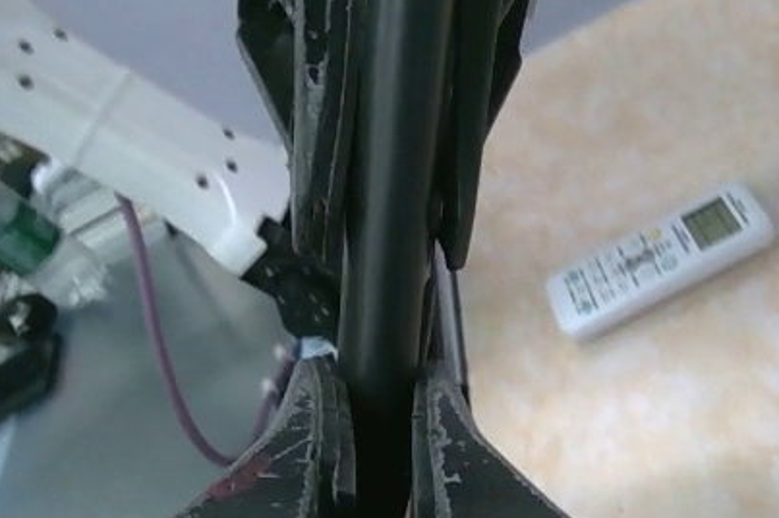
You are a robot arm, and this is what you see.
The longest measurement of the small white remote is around 5 in.
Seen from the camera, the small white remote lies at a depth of 19 in.
